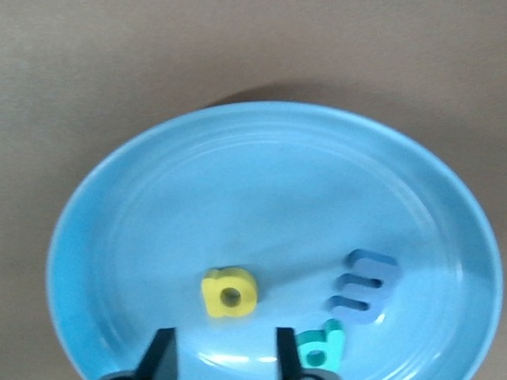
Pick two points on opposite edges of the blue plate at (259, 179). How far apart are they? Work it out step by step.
Physical size ≈ 18.7 cm
Edge pixels: (50, 310), (490, 228)
Size in the image = sqrt((490 - 50)^2 + (310 - 228)^2) = 448 px
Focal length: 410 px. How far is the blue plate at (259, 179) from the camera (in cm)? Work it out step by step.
Distance = focal length * physical size / size in the image = 410 * 18.7 / 448 = 17.1 cm
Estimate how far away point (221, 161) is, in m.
0.169
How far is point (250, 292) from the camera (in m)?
0.190
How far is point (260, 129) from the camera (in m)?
0.158
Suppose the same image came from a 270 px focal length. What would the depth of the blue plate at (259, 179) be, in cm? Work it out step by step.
Distance = focal length * physical size / size in the image = 270 * 18.7 / 448 = 11.3 cm
